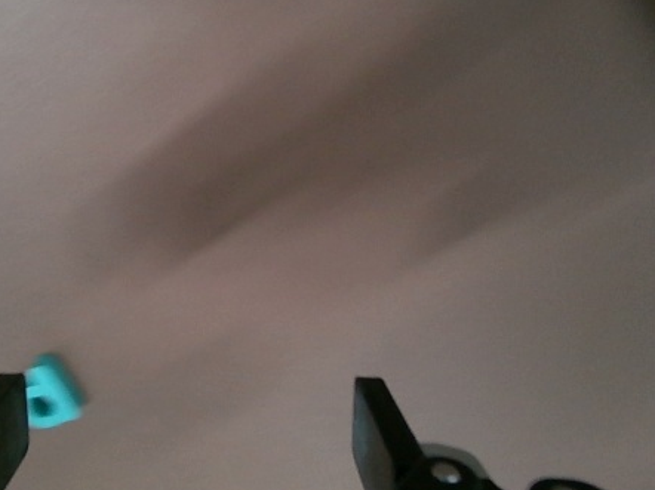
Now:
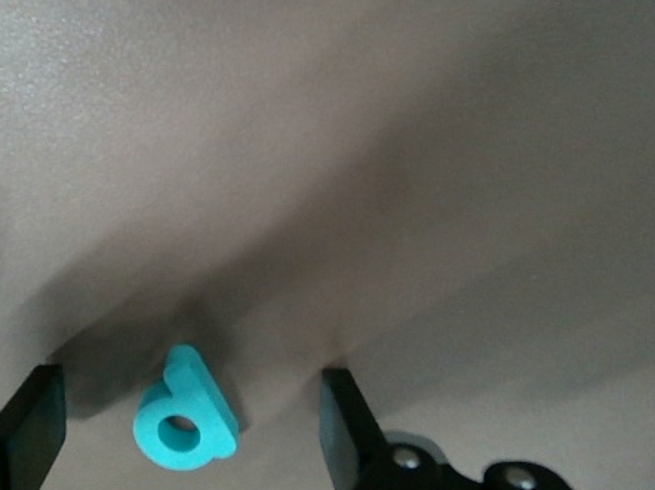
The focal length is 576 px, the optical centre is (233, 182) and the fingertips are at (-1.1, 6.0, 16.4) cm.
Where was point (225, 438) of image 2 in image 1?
[74, 408]
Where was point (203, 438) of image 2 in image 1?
[59, 409]
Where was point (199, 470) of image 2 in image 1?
[55, 427]
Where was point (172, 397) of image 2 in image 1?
[38, 385]
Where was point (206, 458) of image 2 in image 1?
[61, 420]
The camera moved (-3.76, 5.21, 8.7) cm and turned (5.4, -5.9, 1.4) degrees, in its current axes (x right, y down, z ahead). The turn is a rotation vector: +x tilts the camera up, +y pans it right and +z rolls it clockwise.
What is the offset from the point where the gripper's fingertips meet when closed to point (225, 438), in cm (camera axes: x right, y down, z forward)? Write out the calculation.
In image 1: (74, 408)
Lens distortion: small
Corrected for the turn = (74, 408) rotated by (-5.4, 5.9, -1.4) degrees = (137, 470)
Parallax in x = 137 - 225 = -88 px
Pixels from centre = 137 - 233 = -96 px
Depth = (focal length * move right - pixels from centre * move ahead) / parallax = (576 * (-3.76) - (-96) * 8.7) / (-88) = (-2165.76 - (-835.2)) / (-88) = -1330.56 / (-88) = 15.1 cm
Right of the camera = (x - centre x) * depth / focal length = (225 - 233) * 15.1 / 576 = -0.2 cm
Down from the camera = (y - centre y) * depth / focal length = (438 - 182) * 15.1 / 576 = 6.7 cm
From the fingertips = (right, down, depth) - fingertips = (-0.2, 6.7, 15.1) - (-1.1, 6.0, 16.4) = (0.9, 0.7, -1.3) cm
Would closing now pinch that exact spot? yes
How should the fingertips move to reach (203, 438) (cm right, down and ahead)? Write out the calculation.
In image 1: (59, 409)
Lens distortion: small
Corrected for the turn = (59, 409) rotated by (-5.4, 5.9, -1.4) degrees = (122, 471)
Parallax in x = 122 - 203 = -81 px
Pixels from centre = 122 - 233 = -111 px
Depth = (focal length * move right - pixels from centre * move ahead) / parallax = (576 * (-3.76) - (-111) * 8.7) / (-81) = (-2165.76 - (-965.7)) / (-81) = -1200.06 / (-81) = 14.8 cm
Right of the camera = (x - centre x) * depth / focal length = (203 - 233) * 14.8 / 576 = -0.8 cm
Down from the camera = (y - centre y) * depth / focal length = (438 - 182) * 14.8 / 576 = 6.6 cm
From the fingertips = (right, down, depth) - fingertips = (-0.8, 6.6, 14.8) - (-1.1, 6.0, 16.4) = (0.3, 0.6, -1.6) cm
Would closing now pinch that exact spot? yes
